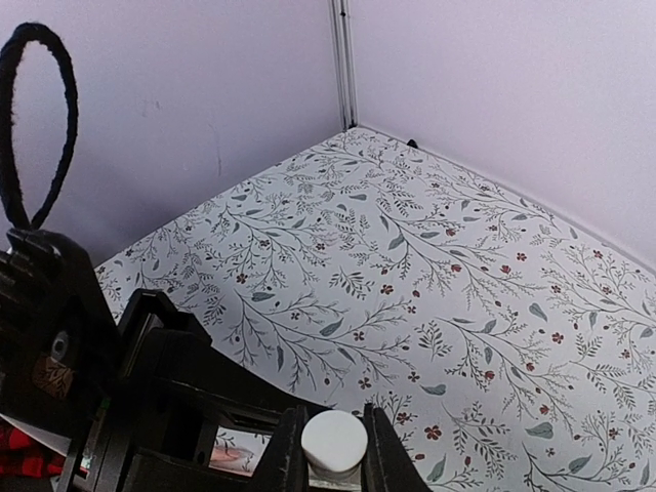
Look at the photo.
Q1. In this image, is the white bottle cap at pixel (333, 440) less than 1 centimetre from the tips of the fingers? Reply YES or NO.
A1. NO

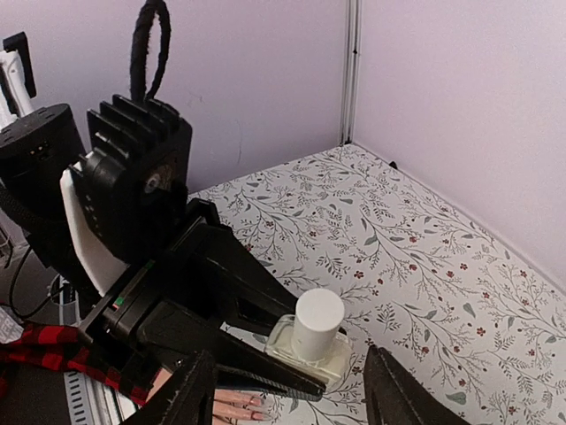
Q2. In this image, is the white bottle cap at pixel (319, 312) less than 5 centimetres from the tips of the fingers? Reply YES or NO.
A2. YES

